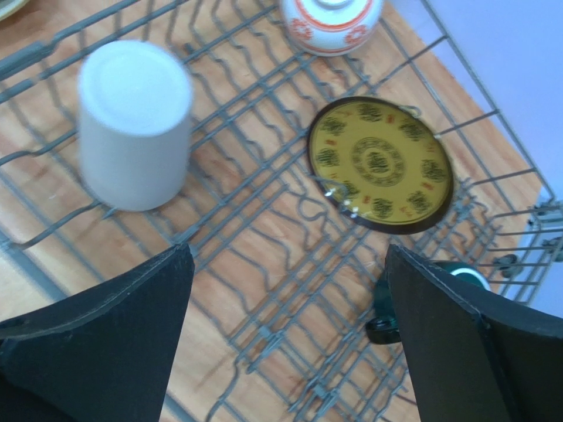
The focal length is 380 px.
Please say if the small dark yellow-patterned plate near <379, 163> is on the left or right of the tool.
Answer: Easy: right.
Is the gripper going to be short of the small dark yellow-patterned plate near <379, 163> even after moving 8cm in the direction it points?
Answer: Yep
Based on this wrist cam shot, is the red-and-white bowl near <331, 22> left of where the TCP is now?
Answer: Nope
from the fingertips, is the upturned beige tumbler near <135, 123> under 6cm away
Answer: Nope
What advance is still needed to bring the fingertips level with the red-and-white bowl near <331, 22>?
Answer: 300mm.
